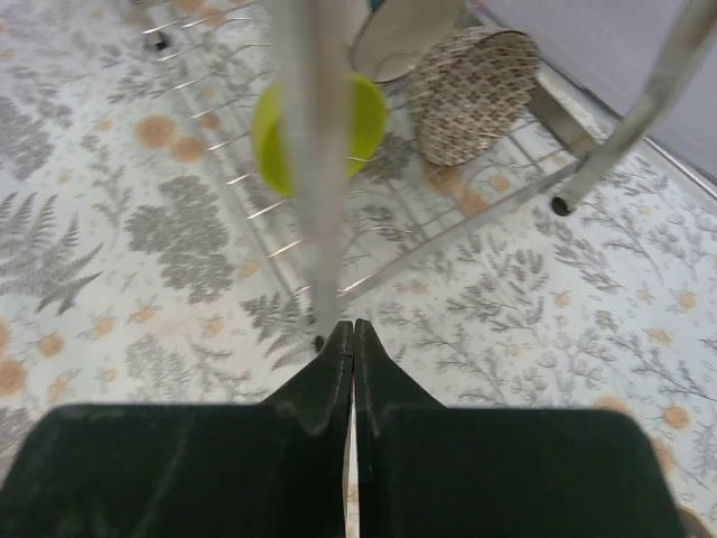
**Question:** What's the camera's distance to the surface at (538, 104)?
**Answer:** 45.1 cm

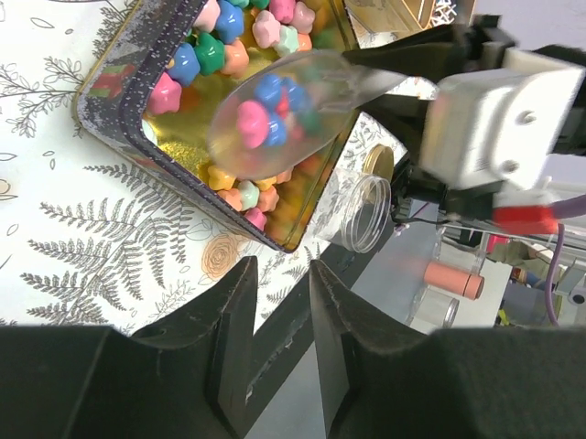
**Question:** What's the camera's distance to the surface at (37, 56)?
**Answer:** 16.1 cm

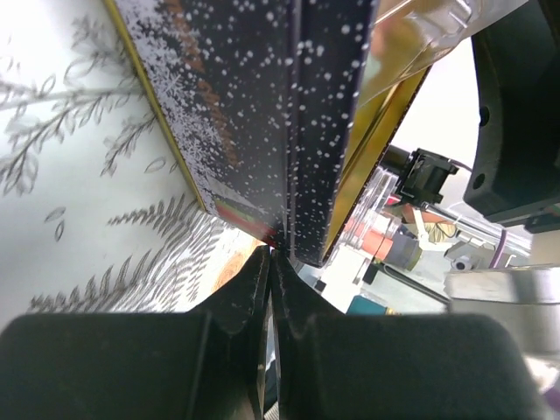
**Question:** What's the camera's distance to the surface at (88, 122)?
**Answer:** 7.9 cm

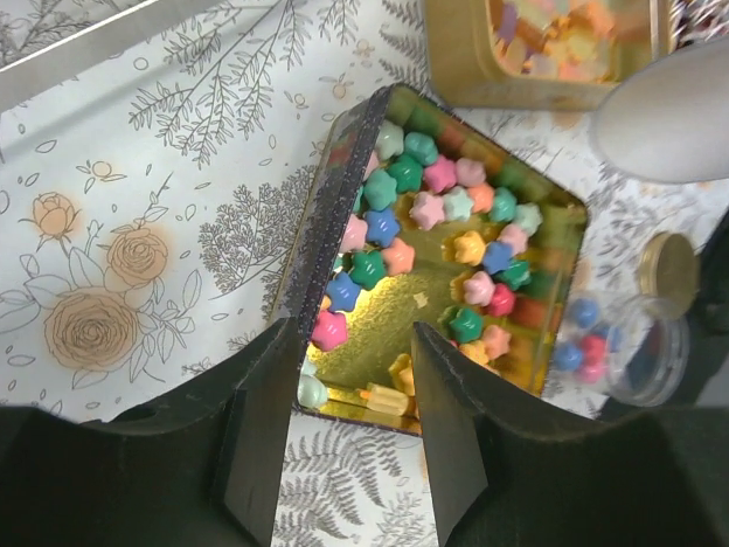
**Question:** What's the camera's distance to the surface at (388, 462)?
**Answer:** 30.0 cm

